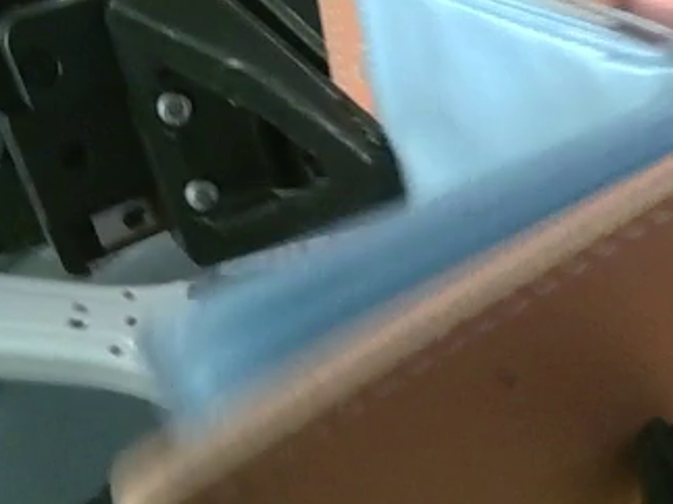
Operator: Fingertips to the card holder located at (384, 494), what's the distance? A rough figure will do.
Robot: approx. 1in
